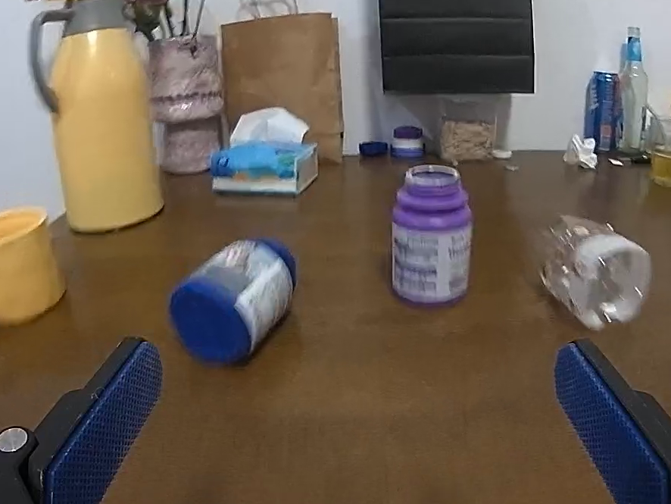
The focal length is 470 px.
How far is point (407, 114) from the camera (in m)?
0.87
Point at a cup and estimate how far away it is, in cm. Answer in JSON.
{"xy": [8, 261], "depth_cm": 30.9}
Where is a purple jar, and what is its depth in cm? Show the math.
Location: (433, 220)
Endpoints: (432, 165), (432, 304)
Apparent span = 304 - 165 = 139 px
Real span: about 10.6 cm
Depth = focal length * real span / apparent span = 470 * 10.6 / 139 = 35.8 cm
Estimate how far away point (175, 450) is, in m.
0.22
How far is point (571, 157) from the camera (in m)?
0.77
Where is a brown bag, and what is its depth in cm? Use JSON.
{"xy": [273, 59], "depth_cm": 77.2}
